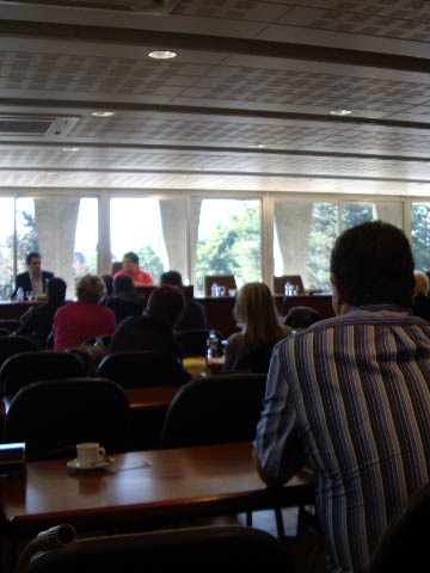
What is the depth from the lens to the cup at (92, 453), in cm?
234.5
